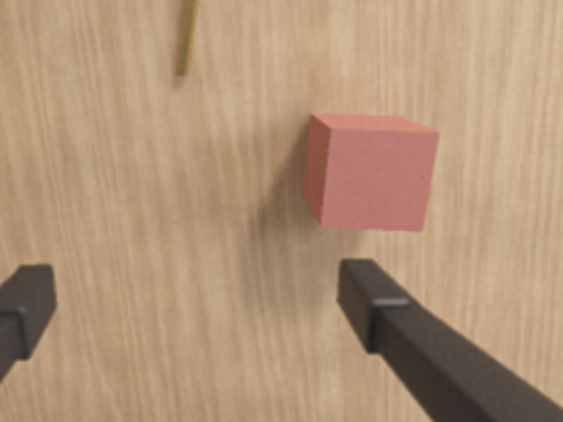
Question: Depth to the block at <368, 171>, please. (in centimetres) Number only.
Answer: 26.0

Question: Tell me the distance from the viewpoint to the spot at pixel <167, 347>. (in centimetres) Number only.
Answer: 34.7

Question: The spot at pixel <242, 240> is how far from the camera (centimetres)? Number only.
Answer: 32.5

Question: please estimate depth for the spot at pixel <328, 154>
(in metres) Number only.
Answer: 0.254

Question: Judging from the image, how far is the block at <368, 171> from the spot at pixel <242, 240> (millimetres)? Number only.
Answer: 106

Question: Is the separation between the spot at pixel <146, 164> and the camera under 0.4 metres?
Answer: Yes.

